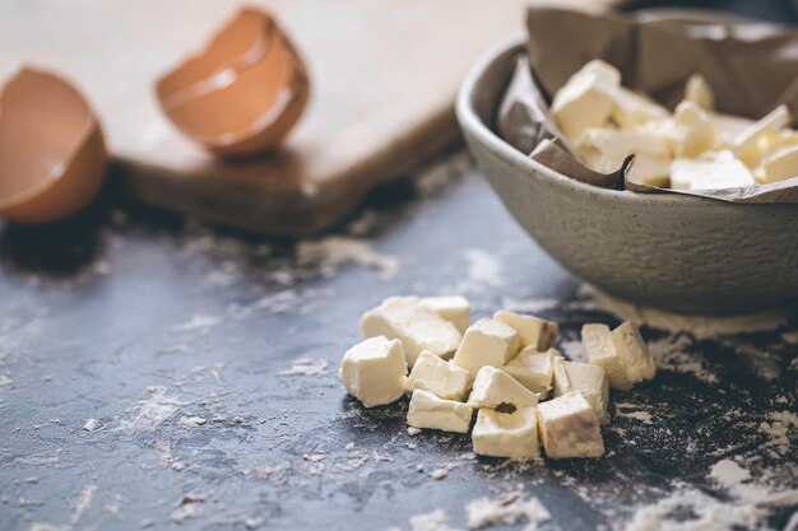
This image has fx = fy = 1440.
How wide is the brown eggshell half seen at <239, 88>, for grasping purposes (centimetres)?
4.5 centimetres.
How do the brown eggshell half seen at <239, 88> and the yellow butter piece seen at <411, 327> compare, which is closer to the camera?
The yellow butter piece.
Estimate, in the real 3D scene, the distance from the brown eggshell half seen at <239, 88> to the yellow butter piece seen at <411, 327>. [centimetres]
14.5 centimetres.
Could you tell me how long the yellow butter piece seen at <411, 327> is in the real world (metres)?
0.030 metres.
